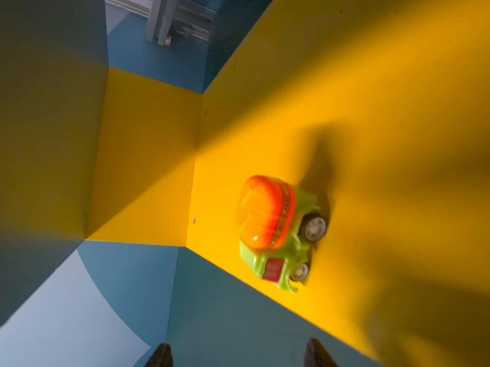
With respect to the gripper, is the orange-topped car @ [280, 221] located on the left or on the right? Right, no doubt.
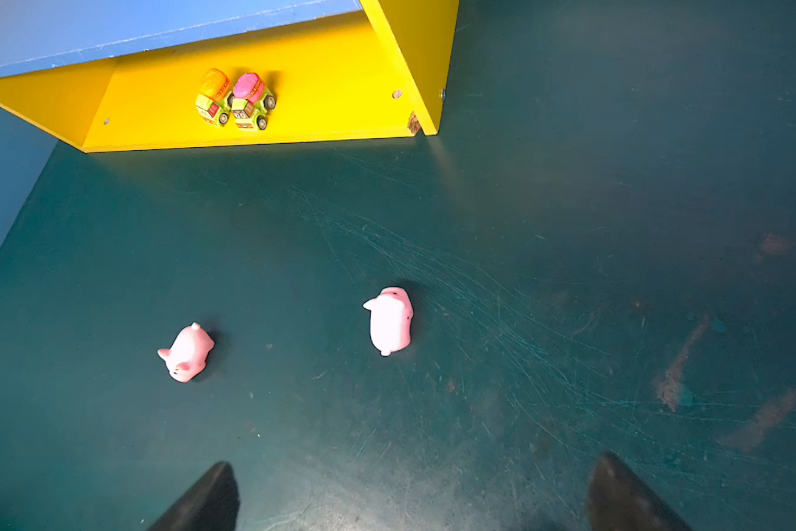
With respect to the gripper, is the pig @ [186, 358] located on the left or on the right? Left, no doubt.
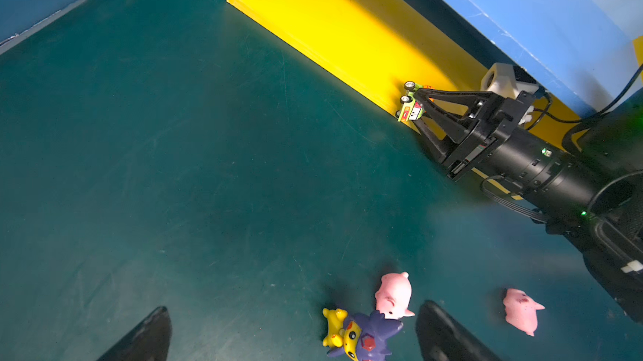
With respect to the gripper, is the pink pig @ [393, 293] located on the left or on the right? Right, no doubt.
